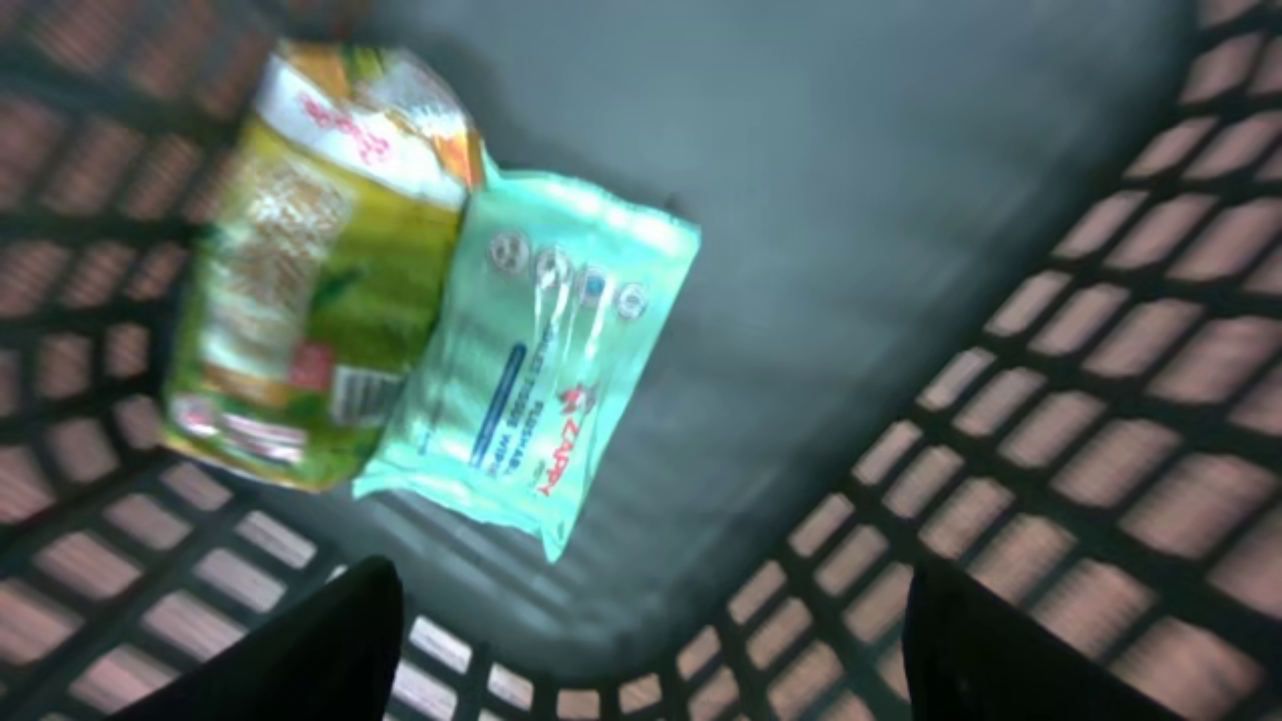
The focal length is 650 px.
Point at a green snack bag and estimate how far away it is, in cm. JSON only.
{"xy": [301, 261], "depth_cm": 19.9}
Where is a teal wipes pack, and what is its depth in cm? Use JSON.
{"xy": [533, 343], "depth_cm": 22.2}
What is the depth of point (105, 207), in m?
0.166
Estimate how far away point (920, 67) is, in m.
0.235
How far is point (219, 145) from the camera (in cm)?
18.6
